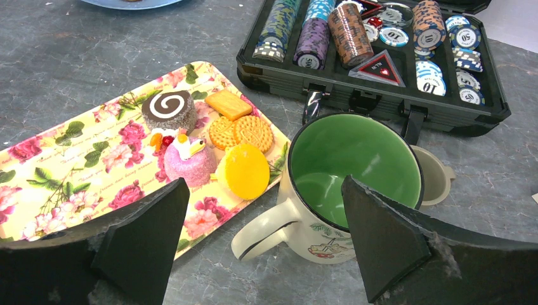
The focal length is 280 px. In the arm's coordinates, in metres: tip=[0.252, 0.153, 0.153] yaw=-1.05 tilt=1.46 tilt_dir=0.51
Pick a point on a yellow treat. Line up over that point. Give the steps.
Yellow treat: at (224, 101)
Going straight down, the gripper lands at: (261, 217)
Offset right in the picture ~ -0.045 m
Offset up in the picture ~ 0.172 m
Picture right, in the arm's axes = (cos(yaw), sin(yaw)) = (cos(-1.05), sin(-1.05)) = (0.498, -0.867)
Picture up, in the arm's axes = (-sin(yaw), cos(yaw)) = (0.867, 0.498)
Move = offset right * picture right + offset up * picture up = -0.045 * (0.498, -0.867) + 0.172 * (0.867, 0.498) = (0.127, 0.125) m
New position = tip + move = (0.252, 0.153) + (0.127, 0.125) = (0.379, 0.278) m
Length of the move = sqrt(0.127**2 + 0.125**2) = 0.178 m
Lined up before moving (within 0.02 m)? 0.178 >= 0.02, so no
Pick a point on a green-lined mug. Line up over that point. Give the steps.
Green-lined mug: at (344, 144)
Going straight down, the gripper lands at: (261, 217)
Offset right in the picture ~ 0.077 m
Offset up in the picture ~ 0.078 m
Picture right, in the arm's axes = (cos(yaw), sin(yaw)) = (cos(-1.05), sin(-1.05)) = (0.498, -0.867)
Picture up, in the arm's axes = (-sin(yaw), cos(yaw)) = (0.867, 0.498)
Move = offset right * picture right + offset up * picture up = 0.077 * (0.498, -0.867) + 0.078 * (0.867, 0.498) = (0.106, -0.028) m
New position = tip + move = (0.252, 0.153) + (0.106, -0.028) = (0.358, 0.125) m
Length of the move = sqrt(0.106**2 + (-0.028)**2) = 0.110 m
Lined up before moving (within 0.02 m)? 0.110 >= 0.02, so no
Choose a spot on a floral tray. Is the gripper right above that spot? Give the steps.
Floral tray: at (86, 168)
Going straight down, the gripper lands at: (261, 217)
Offset right in the picture ~ -0.192 m
Offset up in the picture ~ 0.083 m
Picture right, in the arm's axes = (cos(yaw), sin(yaw)) = (cos(-1.05), sin(-1.05)) = (0.498, -0.867)
Picture up, in the arm's axes = (-sin(yaw), cos(yaw)) = (0.867, 0.498)
Move = offset right * picture right + offset up * picture up = -0.192 * (0.498, -0.867) + 0.083 * (0.867, 0.498) = (-0.024, 0.208) m
New position = tip + move = (0.252, 0.153) + (-0.024, 0.208) = (0.228, 0.361) m
Length of the move = sqrt((-0.024)**2 + 0.208**2) = 0.209 m
Lined up (within 0.02 m)? 0.209 >= 0.02, so no
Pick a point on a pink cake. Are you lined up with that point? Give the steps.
Pink cake: at (195, 168)
Going straight down, the gripper lands at: (261, 217)
Offset right in the picture ~ -0.066 m
Offset up in the picture ~ 0.071 m
Picture right, in the arm's axes = (cos(yaw), sin(yaw)) = (cos(-1.05), sin(-1.05)) = (0.498, -0.867)
Picture up, in the arm's axes = (-sin(yaw), cos(yaw)) = (0.867, 0.498)
Move = offset right * picture right + offset up * picture up = -0.066 * (0.498, -0.867) + 0.071 * (0.867, 0.498) = (0.029, 0.093) m
New position = tip + move = (0.252, 0.153) + (0.029, 0.093) = (0.281, 0.246) m
Length of the move = sqrt(0.029**2 + 0.093**2) = 0.097 m
Lined up (within 0.02 m)? 0.097 >= 0.02, so no
